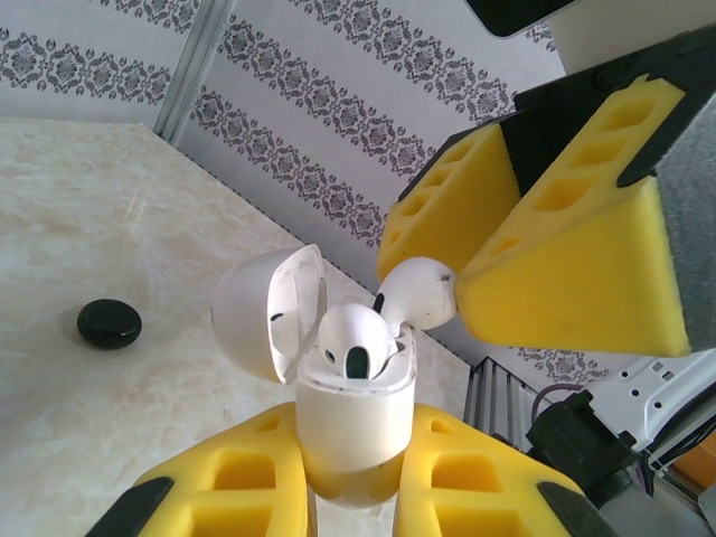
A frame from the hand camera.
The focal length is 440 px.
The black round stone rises 0.02m from the tabletop.
